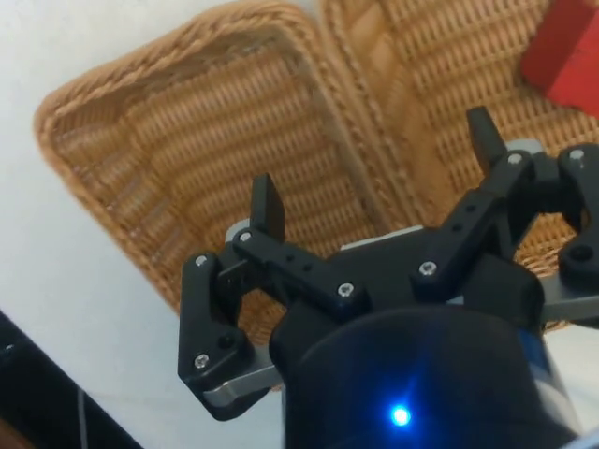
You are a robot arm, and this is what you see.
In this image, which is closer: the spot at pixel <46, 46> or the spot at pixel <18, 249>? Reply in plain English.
In the comparison between the spot at pixel <46, 46> and the spot at pixel <18, 249>, the closer to the camera is the spot at pixel <46, 46>.

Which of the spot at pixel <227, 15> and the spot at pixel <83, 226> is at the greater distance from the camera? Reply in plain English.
In terms of distance to the camera, between the spot at pixel <227, 15> and the spot at pixel <83, 226> the larger belongs to the spot at pixel <83, 226>.

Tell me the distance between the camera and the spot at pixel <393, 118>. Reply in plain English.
Judging by eye, the spot at pixel <393, 118> is 339 mm from the camera.

